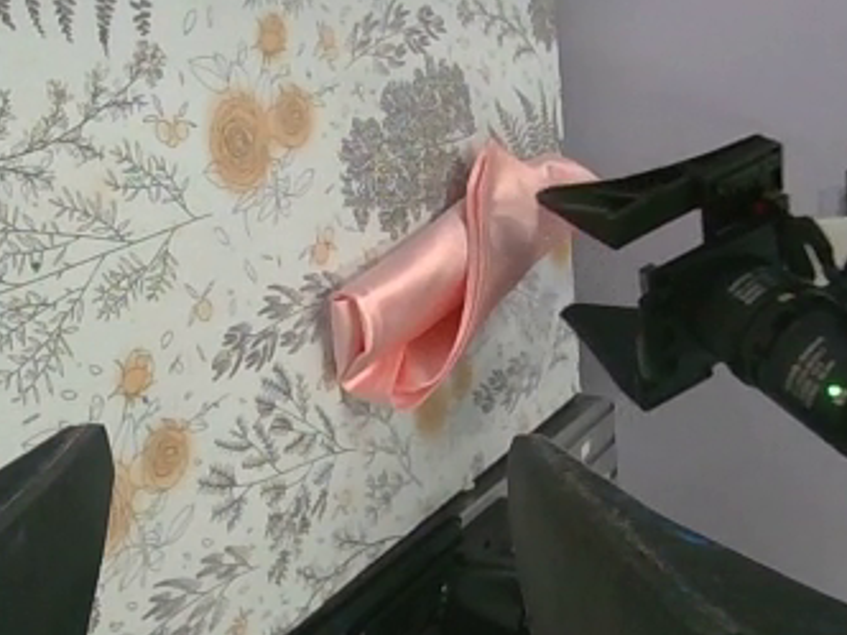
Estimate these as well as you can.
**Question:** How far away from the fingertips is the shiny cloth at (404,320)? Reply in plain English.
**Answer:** I estimate 0.369 meters.

